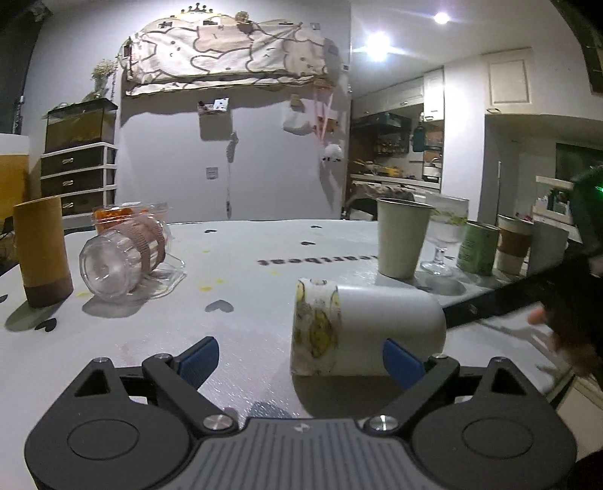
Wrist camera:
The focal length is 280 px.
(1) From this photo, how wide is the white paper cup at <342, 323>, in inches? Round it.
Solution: My estimate is 2 in.
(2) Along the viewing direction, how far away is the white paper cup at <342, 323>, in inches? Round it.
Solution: Looks like 6 in.
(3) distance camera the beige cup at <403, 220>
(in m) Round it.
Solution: That's 0.35 m.
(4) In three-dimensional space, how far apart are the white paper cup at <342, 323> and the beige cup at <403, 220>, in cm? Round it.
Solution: Roughly 24 cm in a straight line.
